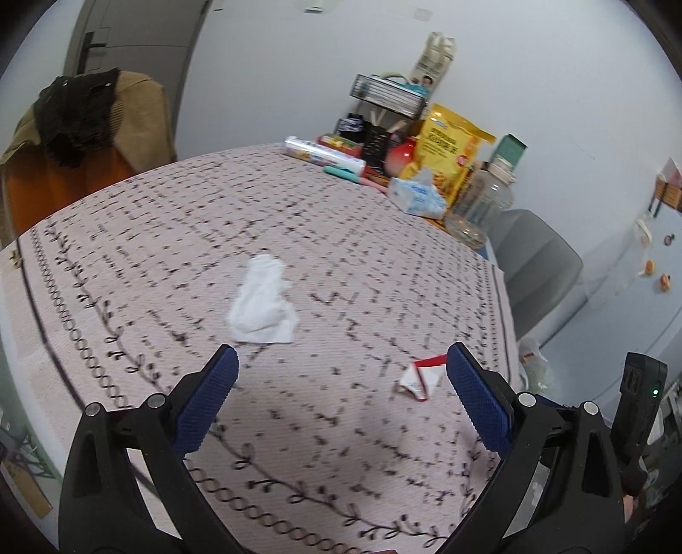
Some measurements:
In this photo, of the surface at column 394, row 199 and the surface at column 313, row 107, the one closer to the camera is the surface at column 394, row 199.
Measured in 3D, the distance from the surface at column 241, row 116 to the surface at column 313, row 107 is 44.7 centimetres.
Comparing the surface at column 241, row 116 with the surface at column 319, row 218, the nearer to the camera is the surface at column 319, row 218.
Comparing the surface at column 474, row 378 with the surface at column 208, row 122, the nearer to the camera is the surface at column 474, row 378.
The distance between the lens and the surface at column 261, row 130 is 115.8 centimetres.
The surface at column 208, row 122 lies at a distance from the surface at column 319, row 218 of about 139.9 centimetres.
